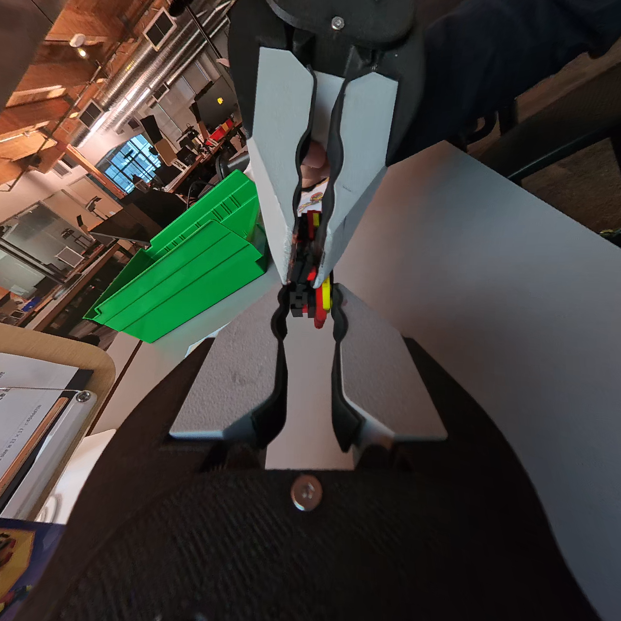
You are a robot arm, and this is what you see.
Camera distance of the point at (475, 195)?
Looks like 9.2 inches.

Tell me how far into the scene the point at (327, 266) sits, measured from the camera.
Around 4.7 inches.

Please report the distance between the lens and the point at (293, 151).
Depth: 4.5 inches.

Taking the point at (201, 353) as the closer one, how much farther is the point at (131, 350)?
Estimated 16.2 inches.

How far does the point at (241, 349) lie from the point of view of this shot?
Somewhere near 3.5 inches.

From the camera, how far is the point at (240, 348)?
Approximately 3.5 inches.

